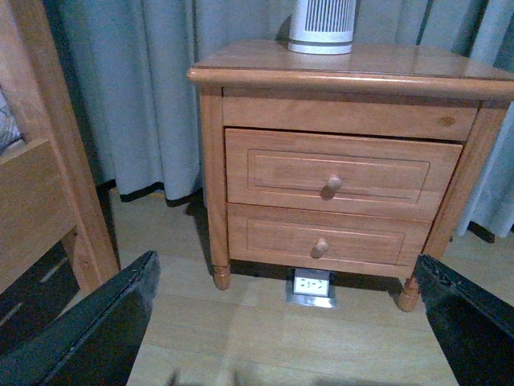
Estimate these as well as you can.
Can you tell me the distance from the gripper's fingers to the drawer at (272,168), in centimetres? 43.4 cm.
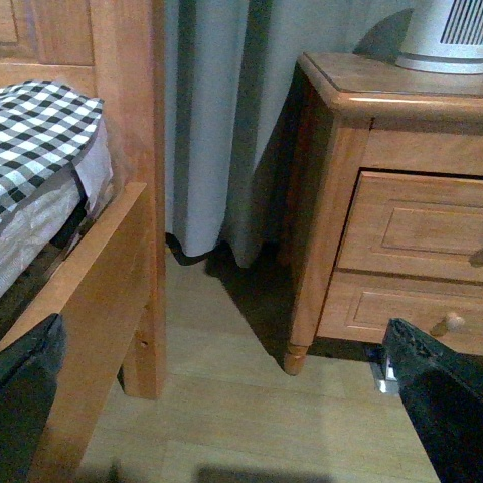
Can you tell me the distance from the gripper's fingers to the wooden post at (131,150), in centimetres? 35.8 cm.
